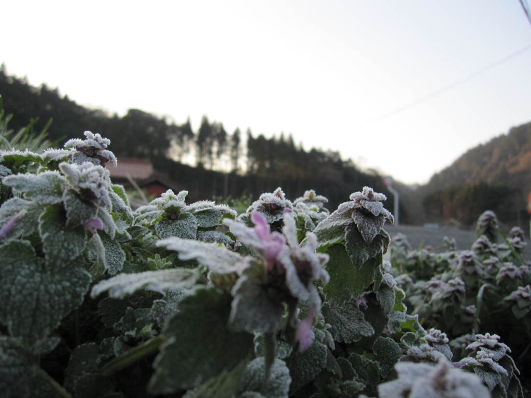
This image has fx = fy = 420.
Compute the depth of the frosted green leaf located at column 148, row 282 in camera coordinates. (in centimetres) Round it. 7 cm.
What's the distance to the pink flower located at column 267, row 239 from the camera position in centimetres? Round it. 7 cm.
